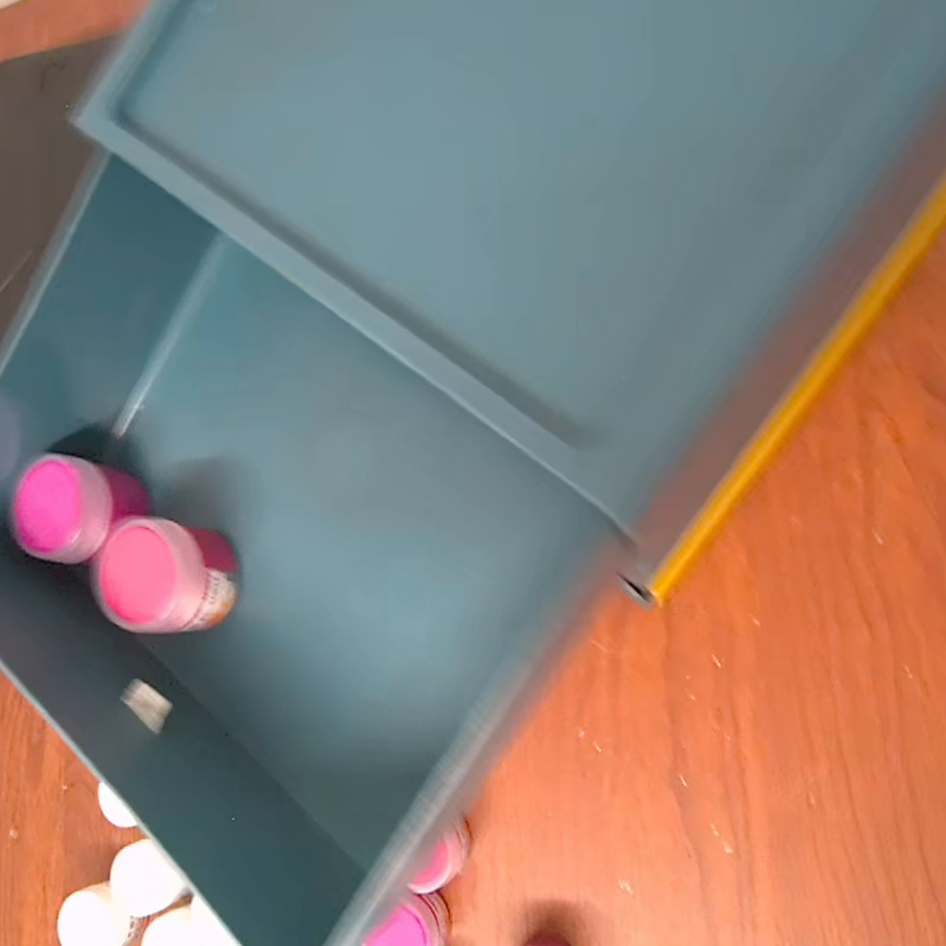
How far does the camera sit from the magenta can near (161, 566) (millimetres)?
About 249 millimetres.
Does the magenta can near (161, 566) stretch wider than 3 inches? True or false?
False.
